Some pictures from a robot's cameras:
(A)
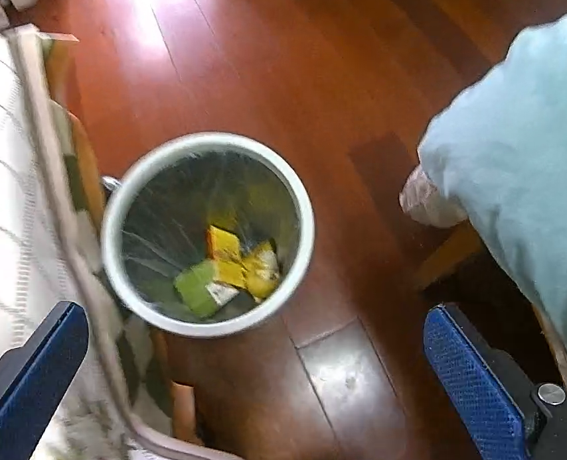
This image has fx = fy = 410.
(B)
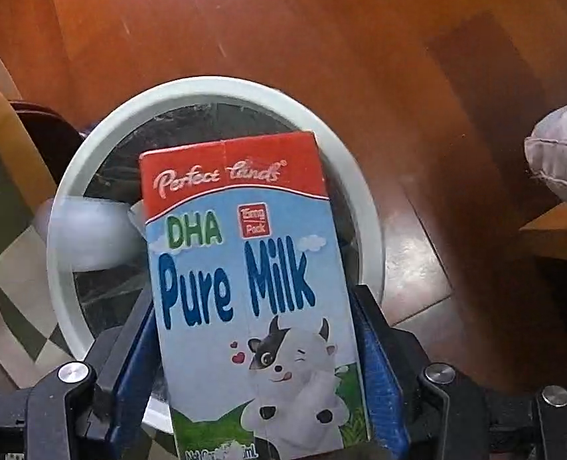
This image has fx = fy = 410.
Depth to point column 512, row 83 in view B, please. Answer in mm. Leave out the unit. 432
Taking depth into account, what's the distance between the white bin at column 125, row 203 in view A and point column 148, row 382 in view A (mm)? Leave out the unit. 225
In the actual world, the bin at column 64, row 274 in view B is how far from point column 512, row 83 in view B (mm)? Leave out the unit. 524
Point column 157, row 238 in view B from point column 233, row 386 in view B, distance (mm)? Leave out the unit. 44
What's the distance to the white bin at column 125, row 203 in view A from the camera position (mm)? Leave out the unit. 460
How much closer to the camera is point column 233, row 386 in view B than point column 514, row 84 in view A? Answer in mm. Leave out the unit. 149
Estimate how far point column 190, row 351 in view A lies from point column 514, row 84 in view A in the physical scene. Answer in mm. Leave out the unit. 593
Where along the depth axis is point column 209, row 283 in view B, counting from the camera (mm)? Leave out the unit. 104
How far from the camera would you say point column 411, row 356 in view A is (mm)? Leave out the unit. 637
